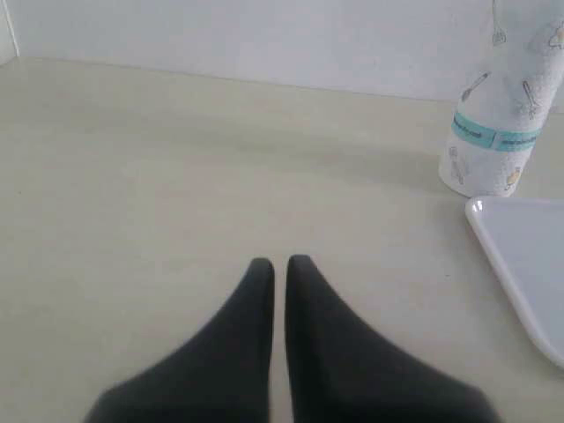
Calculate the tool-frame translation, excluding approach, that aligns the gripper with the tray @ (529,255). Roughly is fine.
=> 0.21 metres to the right; 0.11 metres down
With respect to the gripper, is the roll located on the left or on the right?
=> right
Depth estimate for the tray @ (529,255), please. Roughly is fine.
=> 0.37 metres
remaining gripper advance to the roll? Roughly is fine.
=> 0.30 metres
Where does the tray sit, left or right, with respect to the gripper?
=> right
